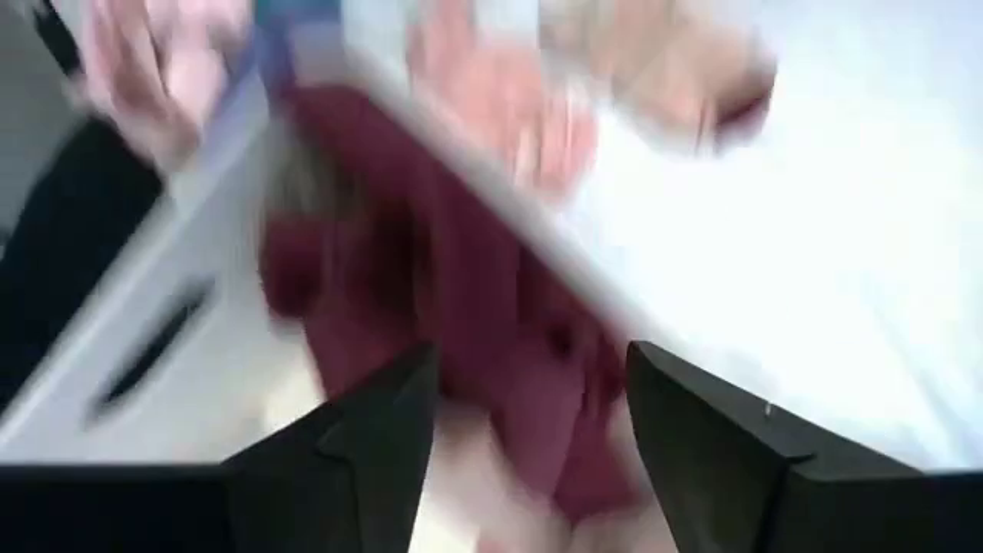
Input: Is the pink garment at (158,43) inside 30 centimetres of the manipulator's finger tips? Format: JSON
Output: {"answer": false}
